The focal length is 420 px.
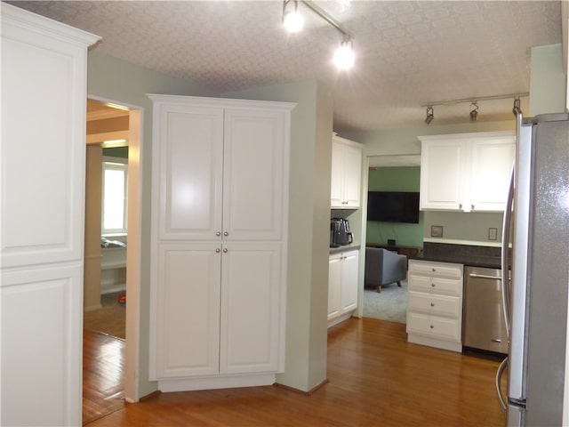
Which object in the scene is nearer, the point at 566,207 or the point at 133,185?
the point at 566,207

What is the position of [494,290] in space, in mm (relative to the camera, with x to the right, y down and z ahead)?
(2019, 738, 4051)

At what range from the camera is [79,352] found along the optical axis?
6.59 feet

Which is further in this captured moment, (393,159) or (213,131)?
(393,159)

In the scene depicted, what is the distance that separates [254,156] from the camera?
10.4 feet

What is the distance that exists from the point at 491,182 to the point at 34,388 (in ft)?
13.6

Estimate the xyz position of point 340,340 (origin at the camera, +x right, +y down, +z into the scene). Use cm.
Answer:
(60, 136, 451)

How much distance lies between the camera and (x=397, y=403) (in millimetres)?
3094

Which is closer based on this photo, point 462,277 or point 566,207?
point 566,207

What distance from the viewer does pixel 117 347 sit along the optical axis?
412 centimetres

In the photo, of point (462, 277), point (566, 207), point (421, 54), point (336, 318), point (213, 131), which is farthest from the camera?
point (336, 318)

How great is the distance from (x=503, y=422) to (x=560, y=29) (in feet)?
8.02

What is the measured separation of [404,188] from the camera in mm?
9180

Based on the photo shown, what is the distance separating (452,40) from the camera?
91.8 inches

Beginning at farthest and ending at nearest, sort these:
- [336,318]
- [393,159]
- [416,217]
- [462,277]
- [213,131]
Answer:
[416,217] > [393,159] > [336,318] > [462,277] > [213,131]

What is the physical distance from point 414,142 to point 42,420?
4.39 metres

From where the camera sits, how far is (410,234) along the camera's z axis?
9008 millimetres

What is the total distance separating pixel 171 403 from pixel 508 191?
8.54 feet

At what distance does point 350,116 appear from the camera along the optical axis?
4402 millimetres

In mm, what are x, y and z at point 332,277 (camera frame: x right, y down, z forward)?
(539, 720, 4777)

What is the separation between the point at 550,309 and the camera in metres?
1.46

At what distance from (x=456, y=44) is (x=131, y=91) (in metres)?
2.08

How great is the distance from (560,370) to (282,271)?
2047 mm
